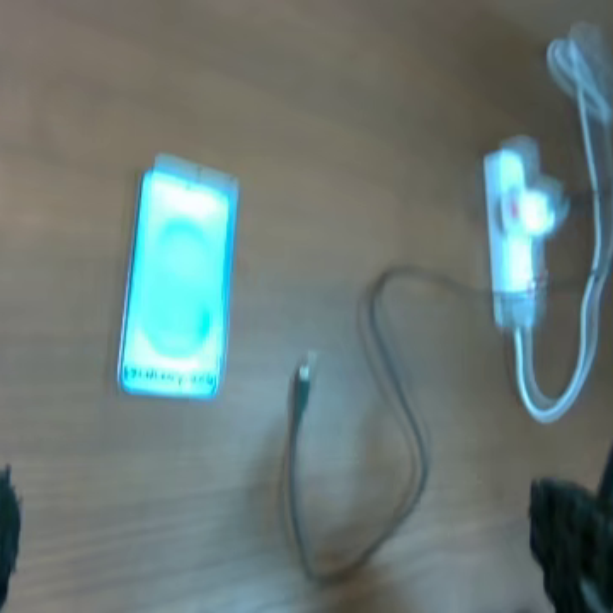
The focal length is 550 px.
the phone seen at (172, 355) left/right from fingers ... left 7.4 cm
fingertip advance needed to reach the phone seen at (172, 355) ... 24.3 cm
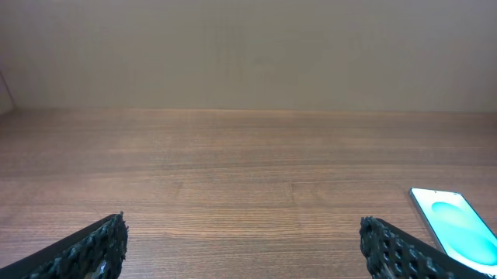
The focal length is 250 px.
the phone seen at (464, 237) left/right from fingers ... right 25.8 cm
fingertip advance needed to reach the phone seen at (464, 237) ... 14.6 cm
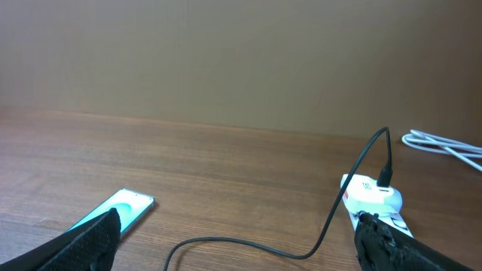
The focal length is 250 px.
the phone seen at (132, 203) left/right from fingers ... left 15.7 cm
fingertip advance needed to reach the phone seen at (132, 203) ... 21.1 cm
